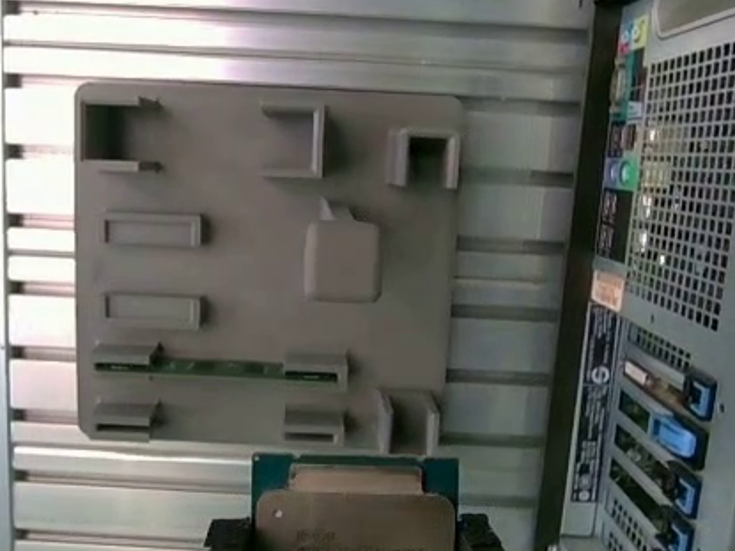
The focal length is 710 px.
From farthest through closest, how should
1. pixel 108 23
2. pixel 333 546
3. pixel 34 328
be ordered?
1. pixel 34 328
2. pixel 108 23
3. pixel 333 546

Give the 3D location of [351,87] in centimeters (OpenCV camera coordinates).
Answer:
(-0.9, -10.6, 39.5)

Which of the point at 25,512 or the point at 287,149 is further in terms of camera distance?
the point at 25,512

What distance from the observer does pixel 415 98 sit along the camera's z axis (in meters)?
0.393

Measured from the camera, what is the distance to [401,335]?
415 millimetres

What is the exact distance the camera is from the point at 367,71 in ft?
1.294

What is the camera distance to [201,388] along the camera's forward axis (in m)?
0.411

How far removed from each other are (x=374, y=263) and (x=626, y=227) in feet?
0.539

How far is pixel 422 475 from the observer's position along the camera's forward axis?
0.528 feet

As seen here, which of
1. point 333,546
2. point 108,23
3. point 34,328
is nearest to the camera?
point 333,546

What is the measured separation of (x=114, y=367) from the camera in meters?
0.383

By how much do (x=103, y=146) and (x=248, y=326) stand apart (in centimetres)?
13.0

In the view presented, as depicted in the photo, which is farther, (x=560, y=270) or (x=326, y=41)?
(x=560, y=270)

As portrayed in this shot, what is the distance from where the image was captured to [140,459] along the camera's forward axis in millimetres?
423

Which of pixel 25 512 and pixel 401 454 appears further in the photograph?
pixel 25 512

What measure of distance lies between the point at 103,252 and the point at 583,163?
0.895ft

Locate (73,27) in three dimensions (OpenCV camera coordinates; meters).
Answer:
(-0.165, -0.139, 0.379)

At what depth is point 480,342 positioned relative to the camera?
42.5cm

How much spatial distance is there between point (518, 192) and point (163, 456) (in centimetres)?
26.4

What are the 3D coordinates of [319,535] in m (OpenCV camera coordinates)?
(-0.010, 0.055, 0.149)

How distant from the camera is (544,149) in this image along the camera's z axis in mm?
408

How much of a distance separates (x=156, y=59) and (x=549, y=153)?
229 millimetres

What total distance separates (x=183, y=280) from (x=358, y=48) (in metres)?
0.164
